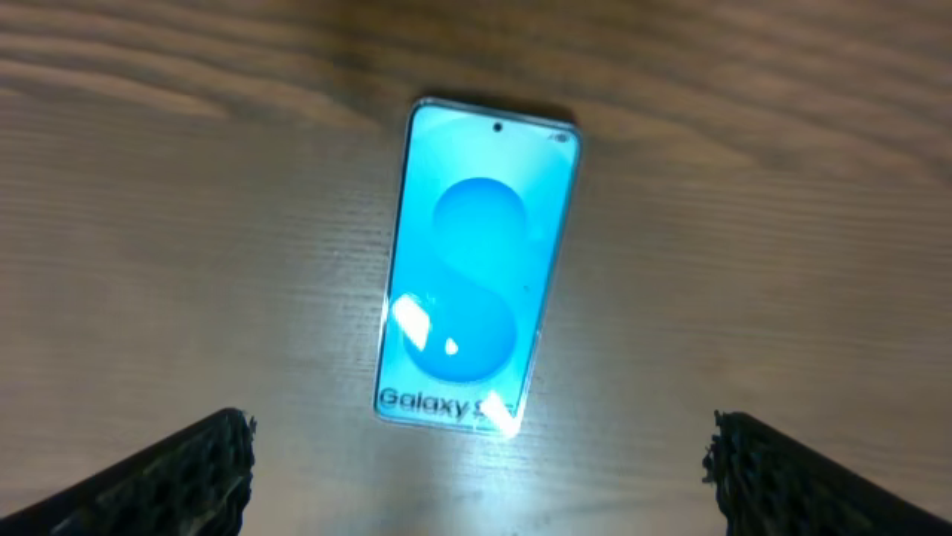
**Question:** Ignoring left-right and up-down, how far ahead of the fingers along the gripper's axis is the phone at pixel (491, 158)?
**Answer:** Roughly 12 centimeters.

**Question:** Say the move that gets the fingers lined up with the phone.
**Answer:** You'd go 1 centimeter right and 3 centimeters up.

